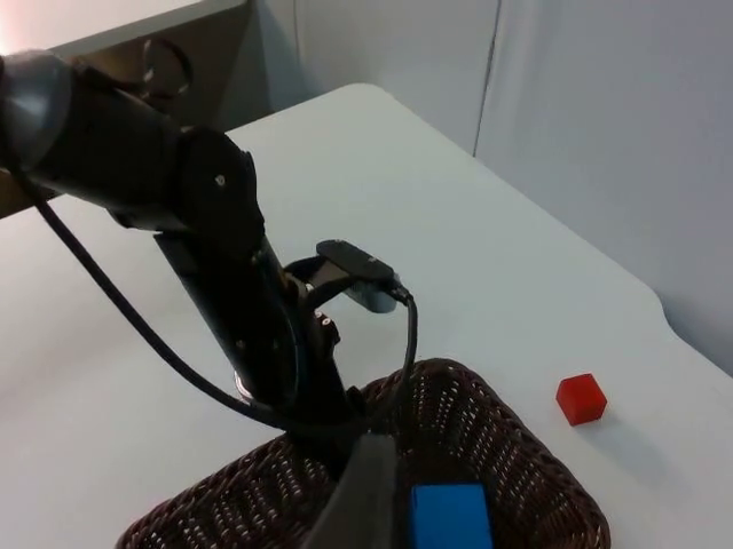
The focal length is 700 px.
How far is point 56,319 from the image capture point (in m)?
0.651

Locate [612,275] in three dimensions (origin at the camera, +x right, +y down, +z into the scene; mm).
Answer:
(249, -20, 709)

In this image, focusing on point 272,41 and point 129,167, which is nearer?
point 129,167

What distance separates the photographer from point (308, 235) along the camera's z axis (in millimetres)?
735

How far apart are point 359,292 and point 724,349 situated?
15.59 inches

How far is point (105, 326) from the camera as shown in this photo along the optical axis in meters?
0.648

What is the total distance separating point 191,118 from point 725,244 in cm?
93.3

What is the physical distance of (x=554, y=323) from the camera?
66.5 cm

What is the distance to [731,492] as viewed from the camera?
55.7 centimetres

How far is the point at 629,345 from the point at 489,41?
0.338 m

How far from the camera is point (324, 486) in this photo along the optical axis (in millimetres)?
530

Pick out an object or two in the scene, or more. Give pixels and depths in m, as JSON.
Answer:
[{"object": "basket", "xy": [527, 486], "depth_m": 0.511}, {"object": "red block", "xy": [581, 399], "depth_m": 0.576}, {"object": "blue block", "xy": [449, 518], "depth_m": 0.465}]

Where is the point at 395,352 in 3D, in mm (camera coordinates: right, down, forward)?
(28, 54, 636)

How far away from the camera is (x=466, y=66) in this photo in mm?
770

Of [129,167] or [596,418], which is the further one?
[596,418]

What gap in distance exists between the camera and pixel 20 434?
0.572 meters

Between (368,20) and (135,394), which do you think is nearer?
(135,394)

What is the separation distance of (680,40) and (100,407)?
1.824 feet
